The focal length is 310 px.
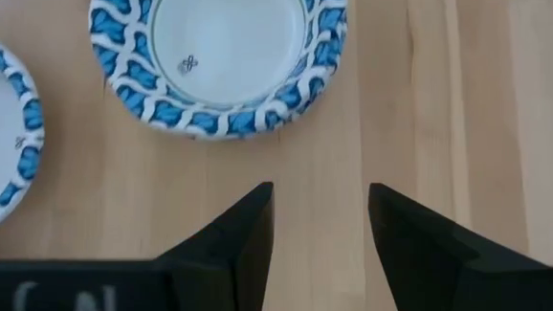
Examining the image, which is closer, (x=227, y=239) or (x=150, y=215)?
(x=227, y=239)

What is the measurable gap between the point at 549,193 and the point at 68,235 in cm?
44.2

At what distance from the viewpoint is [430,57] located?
0.287 meters

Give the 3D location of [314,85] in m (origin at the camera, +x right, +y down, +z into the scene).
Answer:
(0.026, -0.049, 0.213)

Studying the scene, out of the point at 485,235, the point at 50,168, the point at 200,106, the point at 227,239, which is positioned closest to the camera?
the point at 227,239

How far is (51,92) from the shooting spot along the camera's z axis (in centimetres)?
30.2

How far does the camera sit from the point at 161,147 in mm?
292

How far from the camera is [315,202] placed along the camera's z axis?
0.922 feet

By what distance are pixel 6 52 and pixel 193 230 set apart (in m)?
0.214

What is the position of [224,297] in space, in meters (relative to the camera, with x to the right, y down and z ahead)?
(-0.008, 0.022, 0.049)

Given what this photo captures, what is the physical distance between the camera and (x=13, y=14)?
1.020 feet

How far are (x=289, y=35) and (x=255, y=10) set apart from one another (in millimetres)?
40

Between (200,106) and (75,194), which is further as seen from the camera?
(75,194)

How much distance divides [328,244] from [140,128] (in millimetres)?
205

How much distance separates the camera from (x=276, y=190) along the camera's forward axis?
0.930 feet

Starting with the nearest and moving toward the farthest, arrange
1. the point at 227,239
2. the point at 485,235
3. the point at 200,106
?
the point at 227,239, the point at 200,106, the point at 485,235

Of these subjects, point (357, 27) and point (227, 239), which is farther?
point (357, 27)

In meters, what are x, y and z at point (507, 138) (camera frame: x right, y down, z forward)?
(0.215, -0.016, 0.277)

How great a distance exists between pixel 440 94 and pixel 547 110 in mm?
101

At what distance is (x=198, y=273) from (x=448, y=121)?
30.1 cm

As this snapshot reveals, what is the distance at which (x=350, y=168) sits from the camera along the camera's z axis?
11.10 inches

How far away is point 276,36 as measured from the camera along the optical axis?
0.276 meters

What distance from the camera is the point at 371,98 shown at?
28.7 centimetres
